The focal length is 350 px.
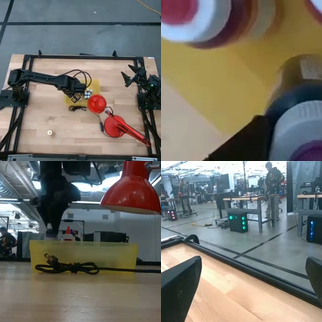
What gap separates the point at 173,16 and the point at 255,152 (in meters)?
0.053

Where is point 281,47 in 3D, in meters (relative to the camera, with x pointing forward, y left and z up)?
(0.211, -0.025, 0.020)

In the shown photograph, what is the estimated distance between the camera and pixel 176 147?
0.241 meters

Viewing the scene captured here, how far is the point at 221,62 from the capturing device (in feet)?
0.733

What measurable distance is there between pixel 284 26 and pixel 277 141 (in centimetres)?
12.9

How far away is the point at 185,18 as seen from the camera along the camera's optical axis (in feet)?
0.372

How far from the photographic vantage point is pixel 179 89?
0.768 feet

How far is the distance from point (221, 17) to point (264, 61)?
0.316 feet

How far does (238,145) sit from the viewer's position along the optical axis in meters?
0.083

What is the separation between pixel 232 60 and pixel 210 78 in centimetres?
1.9

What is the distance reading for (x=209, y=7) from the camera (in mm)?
116

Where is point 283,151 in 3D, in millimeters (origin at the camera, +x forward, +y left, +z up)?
(89, -11, -18)

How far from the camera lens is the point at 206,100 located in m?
0.230

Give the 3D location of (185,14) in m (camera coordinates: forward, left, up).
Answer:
(0.112, 0.017, 0.021)

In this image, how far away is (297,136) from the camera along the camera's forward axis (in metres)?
0.087

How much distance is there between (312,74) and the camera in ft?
0.387

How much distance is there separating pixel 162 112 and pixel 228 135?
0.155 feet
